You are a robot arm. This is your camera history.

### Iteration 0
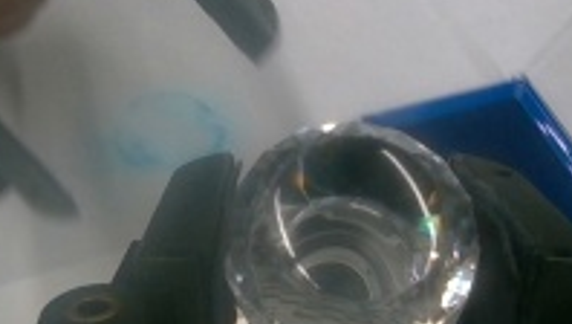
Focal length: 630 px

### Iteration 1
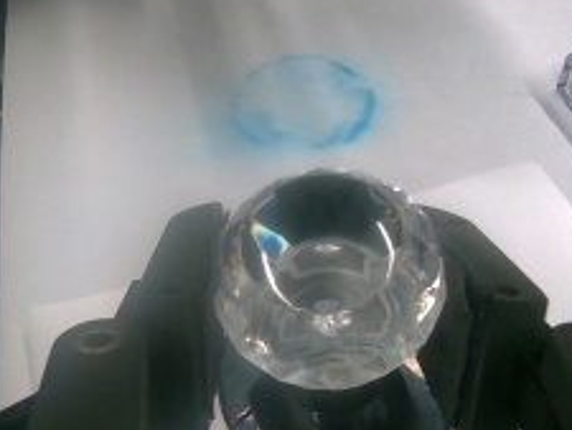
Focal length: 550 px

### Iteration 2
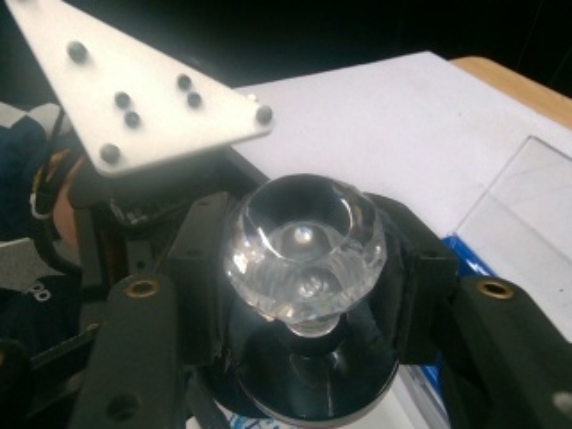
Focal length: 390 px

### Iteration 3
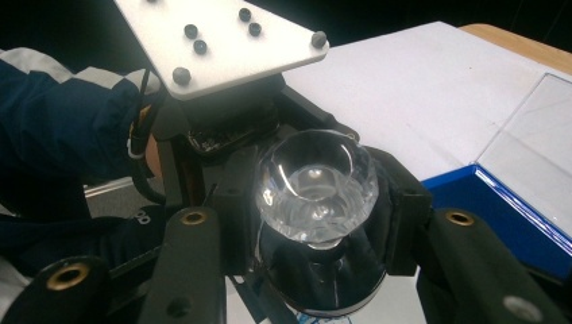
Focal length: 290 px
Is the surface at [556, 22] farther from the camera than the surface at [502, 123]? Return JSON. {"result": true}
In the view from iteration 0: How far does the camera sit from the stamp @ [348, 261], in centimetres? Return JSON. {"result_cm": 8.5}
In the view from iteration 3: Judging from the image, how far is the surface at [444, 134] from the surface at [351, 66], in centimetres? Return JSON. {"result_cm": 18.5}
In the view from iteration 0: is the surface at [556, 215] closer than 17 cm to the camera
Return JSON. {"result": true}
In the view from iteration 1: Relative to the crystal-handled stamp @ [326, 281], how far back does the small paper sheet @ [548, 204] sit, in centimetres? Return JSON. {"result_cm": 8.5}
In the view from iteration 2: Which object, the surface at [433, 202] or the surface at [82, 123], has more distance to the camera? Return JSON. {"result": "surface at [433, 202]"}
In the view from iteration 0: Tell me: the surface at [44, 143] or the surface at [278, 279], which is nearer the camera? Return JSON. {"result": "surface at [278, 279]"}
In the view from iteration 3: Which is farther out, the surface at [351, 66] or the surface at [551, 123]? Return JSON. {"result": "surface at [351, 66]"}
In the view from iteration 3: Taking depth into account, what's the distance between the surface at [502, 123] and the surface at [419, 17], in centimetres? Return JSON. {"result_cm": 112.0}
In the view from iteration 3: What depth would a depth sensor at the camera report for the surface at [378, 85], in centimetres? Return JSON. {"result_cm": 39.5}
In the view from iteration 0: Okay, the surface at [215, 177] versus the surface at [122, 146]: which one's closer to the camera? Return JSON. {"result": "surface at [215, 177]"}
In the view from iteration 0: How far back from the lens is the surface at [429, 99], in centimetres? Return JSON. {"result_cm": 28.0}
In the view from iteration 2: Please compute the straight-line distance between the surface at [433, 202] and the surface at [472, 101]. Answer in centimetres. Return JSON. {"result_cm": 20.7}
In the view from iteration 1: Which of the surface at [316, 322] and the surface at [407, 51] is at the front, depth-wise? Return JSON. {"result": "surface at [316, 322]"}
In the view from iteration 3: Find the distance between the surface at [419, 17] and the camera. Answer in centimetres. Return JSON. {"result_cm": 122.2}
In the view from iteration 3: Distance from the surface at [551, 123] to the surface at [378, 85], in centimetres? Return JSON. {"result_cm": 18.9}
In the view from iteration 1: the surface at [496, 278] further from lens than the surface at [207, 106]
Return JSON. {"result": false}
